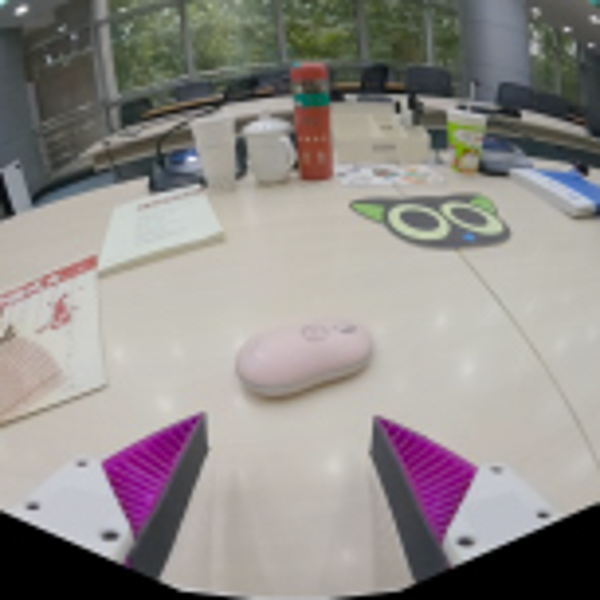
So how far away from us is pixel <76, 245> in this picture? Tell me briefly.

From where the picture was taken, pixel <76, 245> is about 489 mm away.

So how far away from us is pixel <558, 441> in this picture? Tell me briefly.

From where the picture was taken, pixel <558, 441> is about 180 mm away.

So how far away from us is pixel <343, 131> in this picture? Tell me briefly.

From where the picture was taken, pixel <343, 131> is about 690 mm away.

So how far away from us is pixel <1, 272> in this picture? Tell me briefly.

From where the picture was taken, pixel <1, 272> is about 451 mm away.

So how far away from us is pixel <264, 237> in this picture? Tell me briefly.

From where the picture was taken, pixel <264, 237> is about 443 mm away.

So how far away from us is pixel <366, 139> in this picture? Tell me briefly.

From where the picture was taken, pixel <366, 139> is about 660 mm away.

